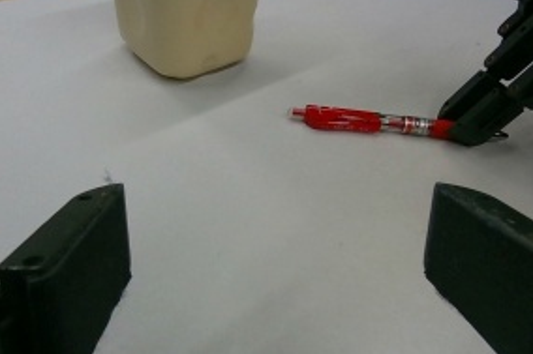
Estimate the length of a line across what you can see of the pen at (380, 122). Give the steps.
Actual span ≈ 10.6 cm
Edges: (291, 115), (450, 128)
Span in the image = √((450 - 291)² + (128 - 115)²) = 160 px
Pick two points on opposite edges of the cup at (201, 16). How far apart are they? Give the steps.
Actual span ≈ 9.6 cm
Edges: (117, 16), (252, 16)
Span in the image = 252 - 117 = 135 px
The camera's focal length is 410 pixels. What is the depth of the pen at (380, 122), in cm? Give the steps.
Depth = focal length × actual span / span in the image = 410 × 10.6 / 160 = 27.2 cm
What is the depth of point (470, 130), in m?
0.26
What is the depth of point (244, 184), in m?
0.23
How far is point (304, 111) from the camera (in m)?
0.27
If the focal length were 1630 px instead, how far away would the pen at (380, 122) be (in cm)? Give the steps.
Depth = focal length × actual span / span in the image = 1630 × 10.6 / 160 = 108.0 cm
